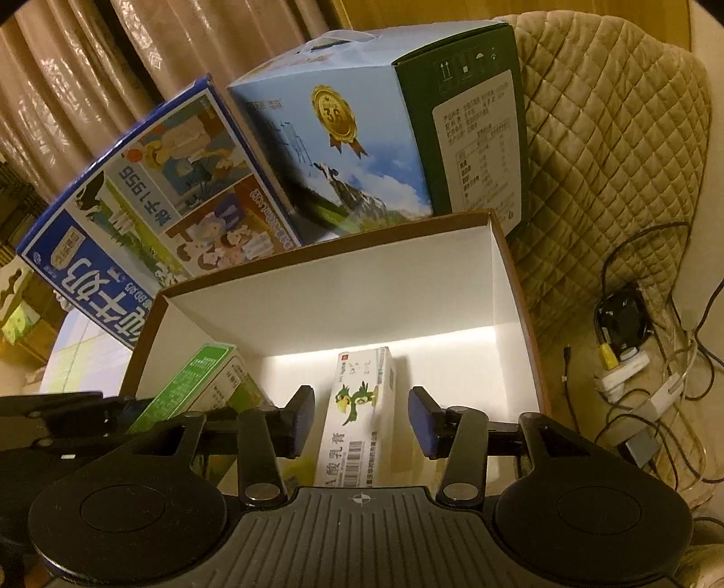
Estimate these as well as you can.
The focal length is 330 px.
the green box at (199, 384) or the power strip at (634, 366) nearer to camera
the green box
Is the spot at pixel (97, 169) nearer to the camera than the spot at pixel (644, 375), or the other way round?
the spot at pixel (97, 169)
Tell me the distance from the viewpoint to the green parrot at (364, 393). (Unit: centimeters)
22.4 cm
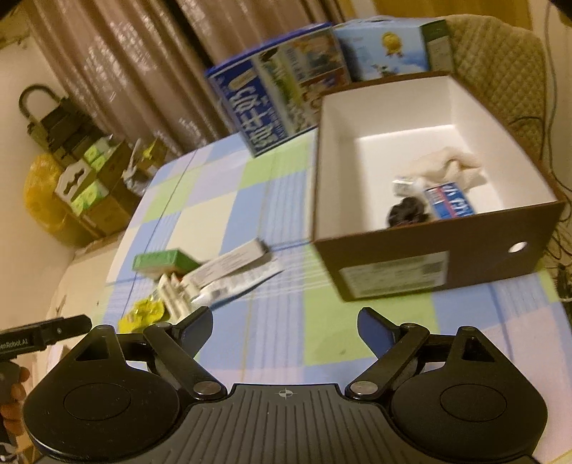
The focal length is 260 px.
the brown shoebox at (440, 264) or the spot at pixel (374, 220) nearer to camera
the brown shoebox at (440, 264)
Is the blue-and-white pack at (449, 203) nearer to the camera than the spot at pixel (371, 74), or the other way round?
the blue-and-white pack at (449, 203)
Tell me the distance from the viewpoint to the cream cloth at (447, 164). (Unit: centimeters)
30.6 cm
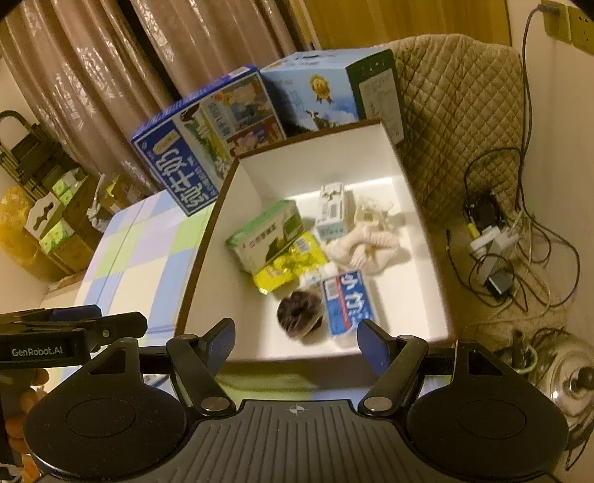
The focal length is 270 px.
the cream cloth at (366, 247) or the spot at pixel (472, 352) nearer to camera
the spot at pixel (472, 352)
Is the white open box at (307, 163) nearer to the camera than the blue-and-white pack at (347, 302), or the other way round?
the blue-and-white pack
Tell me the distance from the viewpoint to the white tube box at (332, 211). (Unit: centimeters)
38.1 cm
